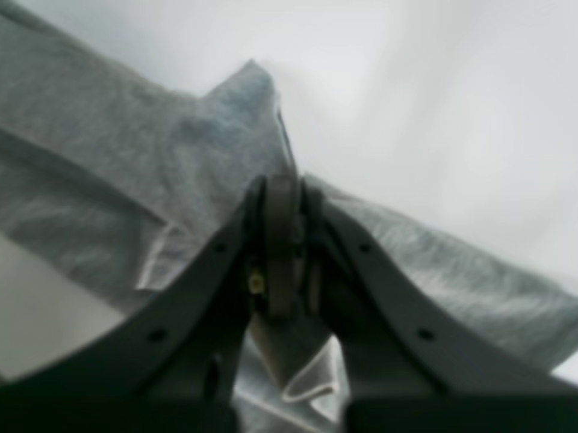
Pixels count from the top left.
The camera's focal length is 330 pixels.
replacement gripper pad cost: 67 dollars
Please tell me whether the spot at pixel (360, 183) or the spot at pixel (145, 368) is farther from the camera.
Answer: the spot at pixel (360, 183)
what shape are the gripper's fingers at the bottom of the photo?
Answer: they're long and narrow, coming together toward the top.
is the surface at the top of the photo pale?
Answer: yes, it's whitish
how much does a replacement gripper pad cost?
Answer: it costs 67 dollars.
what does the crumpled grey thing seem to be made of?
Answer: some kind of fabric
